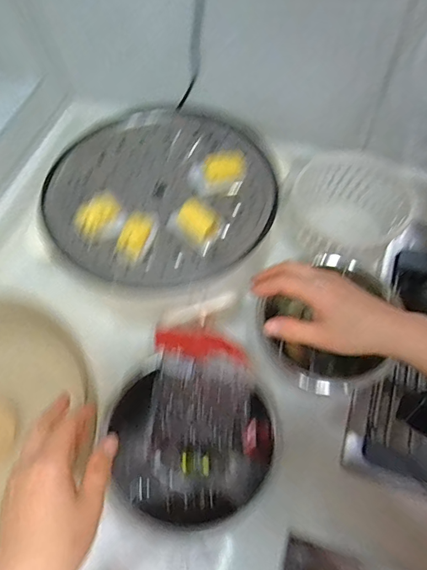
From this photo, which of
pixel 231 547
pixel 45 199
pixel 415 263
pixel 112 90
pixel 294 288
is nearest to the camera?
pixel 294 288

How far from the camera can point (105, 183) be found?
25.54 inches

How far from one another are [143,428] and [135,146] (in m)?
0.420

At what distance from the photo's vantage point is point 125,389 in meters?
0.576

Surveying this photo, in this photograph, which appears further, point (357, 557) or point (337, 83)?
point (337, 83)

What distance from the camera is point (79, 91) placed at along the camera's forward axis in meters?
0.839

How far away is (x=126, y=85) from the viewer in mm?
805

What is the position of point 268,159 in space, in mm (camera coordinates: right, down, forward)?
(84, -191, 658)

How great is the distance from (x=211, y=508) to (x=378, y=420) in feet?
0.841

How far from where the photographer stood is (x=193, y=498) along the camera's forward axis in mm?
540

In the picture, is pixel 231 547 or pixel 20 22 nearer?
pixel 231 547

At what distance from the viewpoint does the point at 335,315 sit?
0.396 metres

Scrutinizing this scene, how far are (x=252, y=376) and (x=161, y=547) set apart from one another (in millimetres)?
233

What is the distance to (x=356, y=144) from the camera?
0.728m

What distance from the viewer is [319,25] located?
0.631 meters

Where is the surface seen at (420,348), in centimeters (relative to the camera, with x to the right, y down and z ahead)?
(18.1, 5.5, 37.9)

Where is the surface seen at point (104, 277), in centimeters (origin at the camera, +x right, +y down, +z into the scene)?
(-14.6, -1.0, 58.0)

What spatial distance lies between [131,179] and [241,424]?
38.7 cm

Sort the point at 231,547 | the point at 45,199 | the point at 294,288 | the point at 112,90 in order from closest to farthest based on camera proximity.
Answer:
1. the point at 294,288
2. the point at 231,547
3. the point at 45,199
4. the point at 112,90

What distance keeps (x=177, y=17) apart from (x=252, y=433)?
0.617m

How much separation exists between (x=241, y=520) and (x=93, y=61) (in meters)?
0.787

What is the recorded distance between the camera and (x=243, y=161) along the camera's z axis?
0.639 m

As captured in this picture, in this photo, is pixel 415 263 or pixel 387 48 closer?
pixel 387 48
